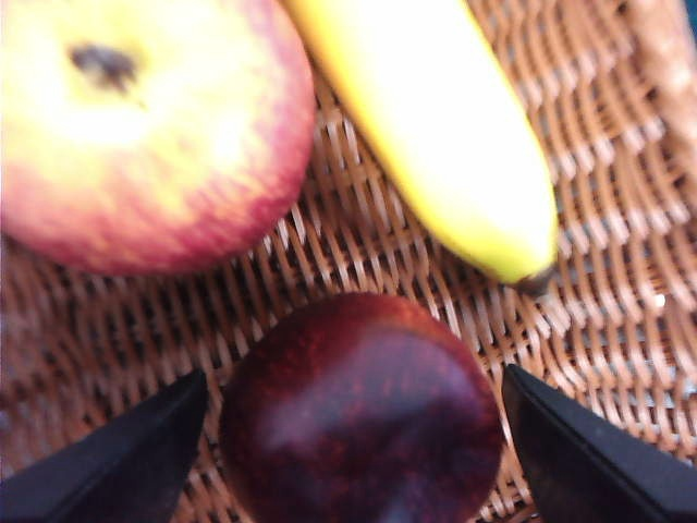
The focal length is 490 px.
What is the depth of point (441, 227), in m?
0.121
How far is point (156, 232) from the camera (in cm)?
8.8
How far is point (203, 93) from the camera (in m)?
0.084
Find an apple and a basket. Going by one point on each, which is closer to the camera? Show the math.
Apple: pixel (359, 418), depth ≈ 9.1 cm
Basket: pixel (601, 71), depth ≈ 12.0 cm
Depths: 9.1 < 12.0
Closer: apple
